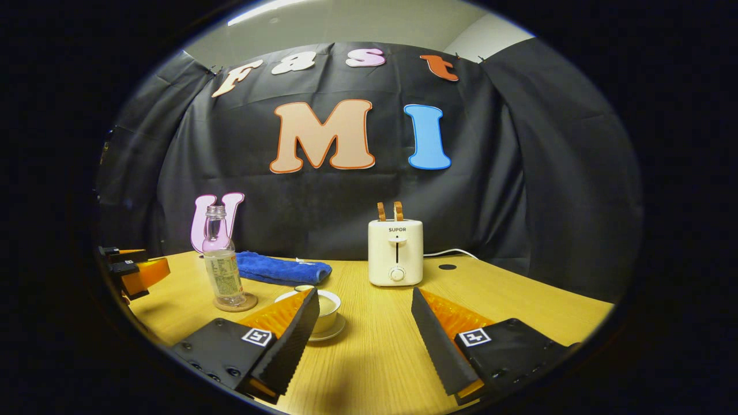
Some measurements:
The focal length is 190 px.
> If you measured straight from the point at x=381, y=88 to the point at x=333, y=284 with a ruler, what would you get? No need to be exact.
Approx. 84 centimetres.
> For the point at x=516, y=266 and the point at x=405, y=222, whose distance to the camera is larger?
The point at x=516, y=266.
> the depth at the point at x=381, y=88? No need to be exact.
Approx. 63 centimetres.
